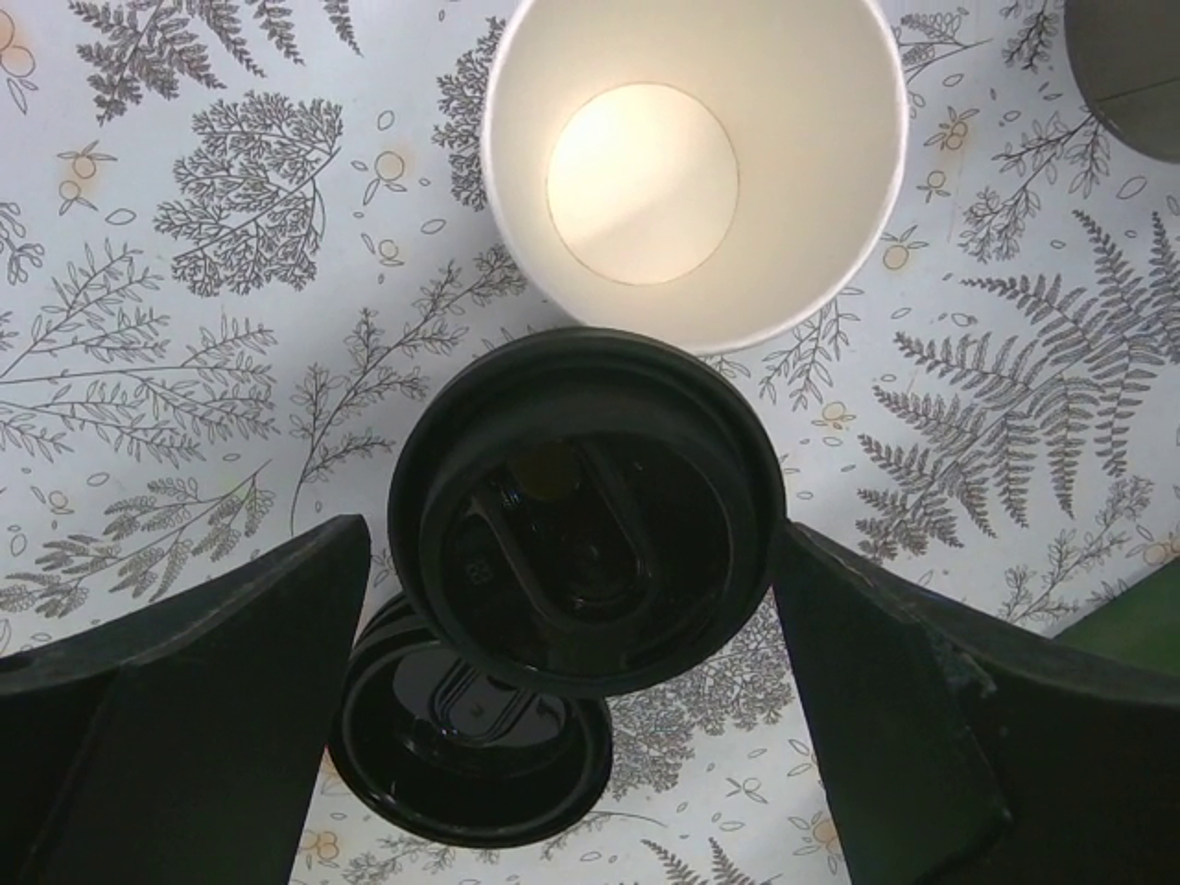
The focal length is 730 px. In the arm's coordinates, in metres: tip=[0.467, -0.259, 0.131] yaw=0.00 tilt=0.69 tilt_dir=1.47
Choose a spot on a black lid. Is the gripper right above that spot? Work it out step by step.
Black lid: pixel (469, 760)
Spot straight below the gripper: (568, 533)
Error right in the picture ≈ -0.029 m
Error up in the picture ≈ -0.105 m
Picture right, in the arm's axes = (cos(yaw), sin(yaw)) = (cos(0.00), sin(0.00)) = (1.000, 0.000)
Picture up, in the arm's axes = (-sin(yaw), cos(yaw)) = (0.000, 1.000)
Move = error right × picture right + error up × picture up = -0.029 × (1.000, 0.000) + (-0.105) × (0.000, 1.000) = (-0.029, -0.105) m
New position = tip + move = (0.467, -0.259) + (-0.029, -0.105) = (0.438, -0.364) m
Length of the move = √((-0.029)² + (-0.105)²) = 0.109 m
Lined up (within 0.02 m)? 0.109 ≥ 0.02, so no
